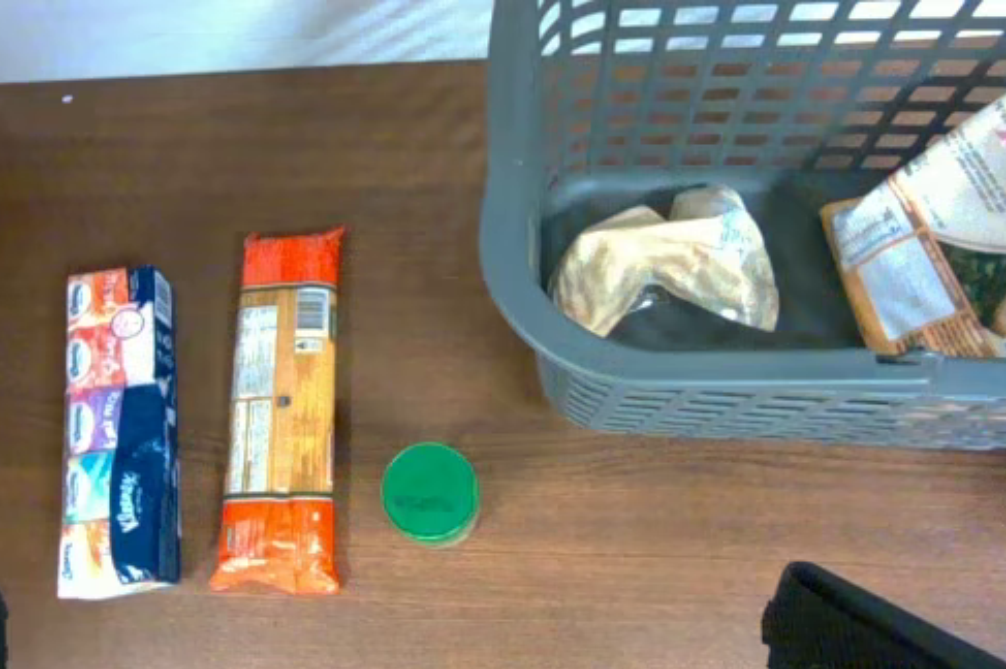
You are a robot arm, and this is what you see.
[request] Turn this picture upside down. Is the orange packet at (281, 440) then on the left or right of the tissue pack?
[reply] left
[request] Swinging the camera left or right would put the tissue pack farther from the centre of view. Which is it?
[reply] right
